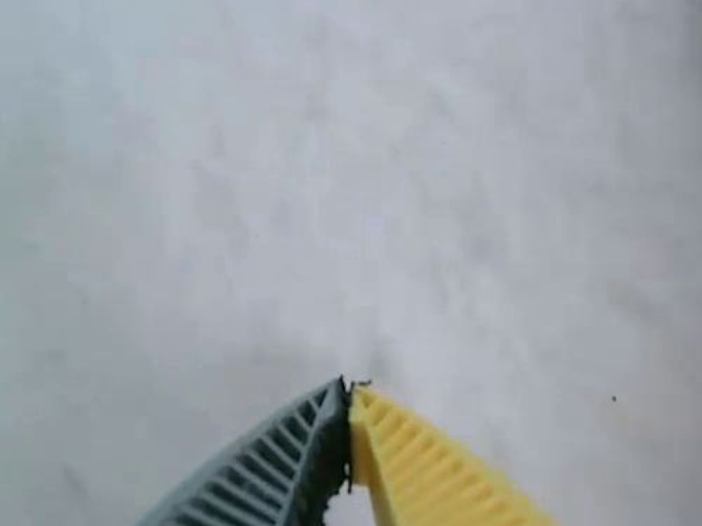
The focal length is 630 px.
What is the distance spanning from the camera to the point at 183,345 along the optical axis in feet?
0.509

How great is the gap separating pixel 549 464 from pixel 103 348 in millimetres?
110

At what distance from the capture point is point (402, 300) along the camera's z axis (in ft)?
0.522

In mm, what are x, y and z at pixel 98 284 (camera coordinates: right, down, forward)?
(-62, 5, 160)

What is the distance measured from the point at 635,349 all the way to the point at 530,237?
39 millimetres

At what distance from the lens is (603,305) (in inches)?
6.30

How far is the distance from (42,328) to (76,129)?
5.4cm

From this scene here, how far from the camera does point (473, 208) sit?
16.8cm

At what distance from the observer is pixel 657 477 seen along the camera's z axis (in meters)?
0.147

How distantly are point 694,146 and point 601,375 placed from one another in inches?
2.89

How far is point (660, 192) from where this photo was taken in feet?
0.563

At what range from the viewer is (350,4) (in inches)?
7.41

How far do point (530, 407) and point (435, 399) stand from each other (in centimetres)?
2.3

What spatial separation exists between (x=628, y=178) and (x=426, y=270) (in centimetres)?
6.4

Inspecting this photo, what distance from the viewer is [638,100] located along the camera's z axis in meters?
0.181

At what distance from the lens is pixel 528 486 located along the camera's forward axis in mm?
146

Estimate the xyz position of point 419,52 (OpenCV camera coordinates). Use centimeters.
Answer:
(2.0, -6.1, 18.4)

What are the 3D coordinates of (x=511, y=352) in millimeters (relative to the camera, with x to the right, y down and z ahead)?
(40, 22, 155)
